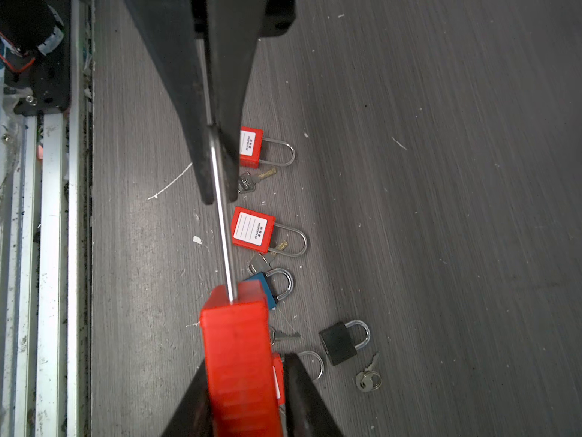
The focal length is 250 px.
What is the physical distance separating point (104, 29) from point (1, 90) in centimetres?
14.3

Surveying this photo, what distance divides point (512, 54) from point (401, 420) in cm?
46.4

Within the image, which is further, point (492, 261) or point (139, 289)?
point (492, 261)

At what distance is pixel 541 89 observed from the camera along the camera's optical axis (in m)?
0.396

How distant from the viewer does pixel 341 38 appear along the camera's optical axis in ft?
1.178

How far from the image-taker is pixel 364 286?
0.297 metres

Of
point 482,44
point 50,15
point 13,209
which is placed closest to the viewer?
point 13,209

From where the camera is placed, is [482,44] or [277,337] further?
[482,44]

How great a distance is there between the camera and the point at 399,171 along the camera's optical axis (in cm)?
33.4

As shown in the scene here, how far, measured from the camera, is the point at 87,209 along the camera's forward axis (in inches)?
10.09

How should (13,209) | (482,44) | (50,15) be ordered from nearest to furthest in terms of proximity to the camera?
(13,209)
(50,15)
(482,44)

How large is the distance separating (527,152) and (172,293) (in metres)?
0.466

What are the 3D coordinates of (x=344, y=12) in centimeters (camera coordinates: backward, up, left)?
(-36.9, 26.8, -7.1)

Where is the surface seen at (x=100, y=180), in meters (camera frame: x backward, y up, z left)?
(-0.264, 0.041, 0.223)

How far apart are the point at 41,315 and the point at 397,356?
1.242 feet

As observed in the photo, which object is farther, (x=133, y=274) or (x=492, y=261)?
(x=492, y=261)

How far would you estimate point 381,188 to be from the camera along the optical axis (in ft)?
1.065

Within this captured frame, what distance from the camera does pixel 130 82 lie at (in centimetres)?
29.3

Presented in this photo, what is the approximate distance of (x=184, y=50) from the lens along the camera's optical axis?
7.3 centimetres

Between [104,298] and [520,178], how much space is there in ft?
1.674

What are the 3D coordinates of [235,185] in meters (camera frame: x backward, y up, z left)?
(-0.100, 0.012, 0.024)

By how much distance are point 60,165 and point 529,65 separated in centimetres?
62.2

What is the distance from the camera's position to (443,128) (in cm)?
35.8
